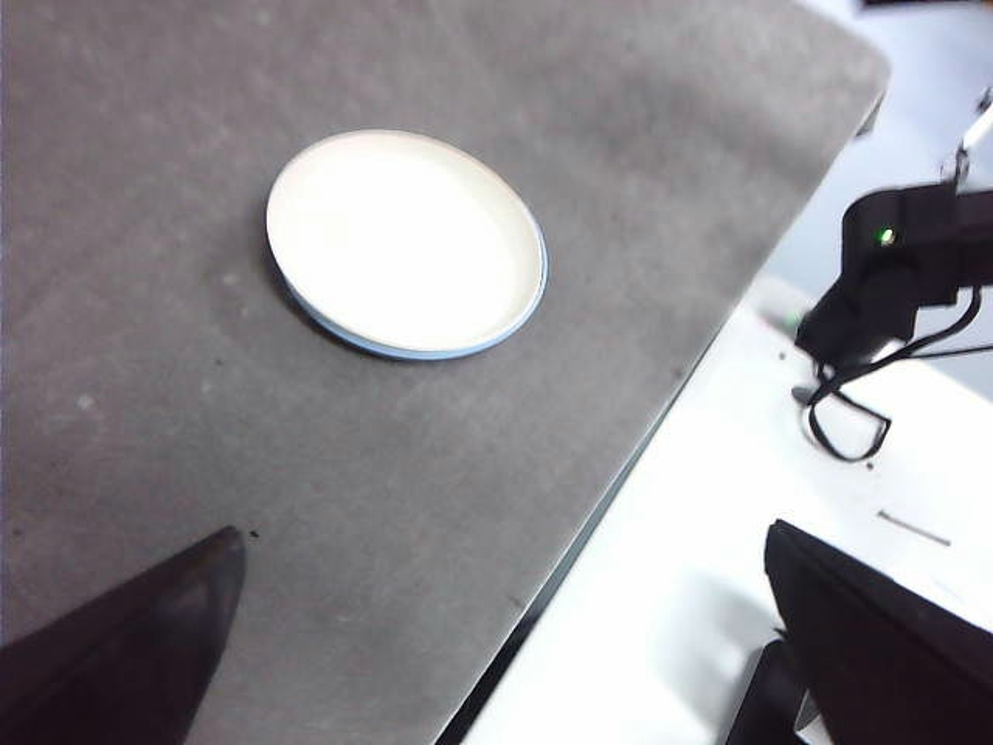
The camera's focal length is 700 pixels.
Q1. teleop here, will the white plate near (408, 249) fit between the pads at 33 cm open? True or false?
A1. True.

